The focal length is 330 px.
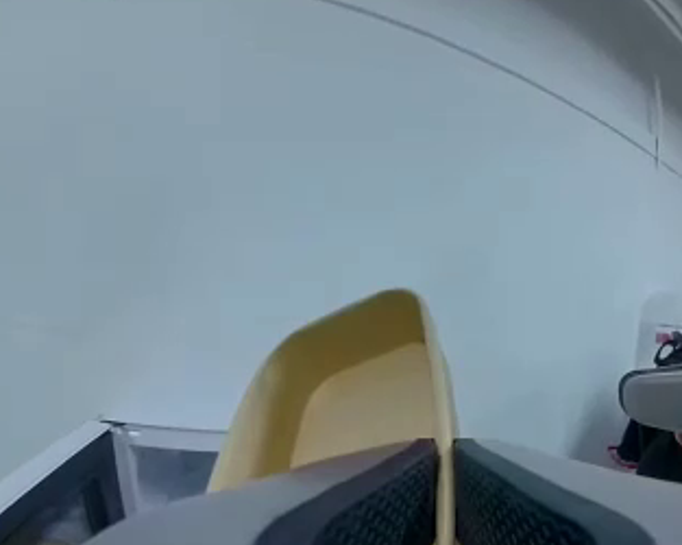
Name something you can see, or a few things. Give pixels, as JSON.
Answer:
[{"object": "container", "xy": [343, 400]}]

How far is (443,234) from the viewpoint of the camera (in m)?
1.01

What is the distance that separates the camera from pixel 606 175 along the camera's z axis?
46.59 inches

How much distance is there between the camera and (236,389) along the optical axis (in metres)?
0.88

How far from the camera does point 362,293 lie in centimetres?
95.4

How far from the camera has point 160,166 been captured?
2.790 ft

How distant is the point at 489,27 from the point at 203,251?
1.33 meters

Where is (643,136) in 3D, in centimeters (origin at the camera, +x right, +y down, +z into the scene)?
(162.2, -80.1, 125.1)

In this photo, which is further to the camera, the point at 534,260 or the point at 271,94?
the point at 534,260

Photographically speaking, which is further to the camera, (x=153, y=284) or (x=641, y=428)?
(x=153, y=284)

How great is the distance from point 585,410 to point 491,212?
1022 millimetres

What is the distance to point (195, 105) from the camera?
2.843 ft

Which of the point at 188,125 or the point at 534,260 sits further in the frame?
the point at 534,260

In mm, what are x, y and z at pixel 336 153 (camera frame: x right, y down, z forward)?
(-21, -344, 945)

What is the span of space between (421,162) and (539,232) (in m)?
0.54

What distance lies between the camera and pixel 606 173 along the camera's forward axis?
1.18 meters

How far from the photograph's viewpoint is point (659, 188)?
1.28 m

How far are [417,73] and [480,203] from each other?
0.50 meters
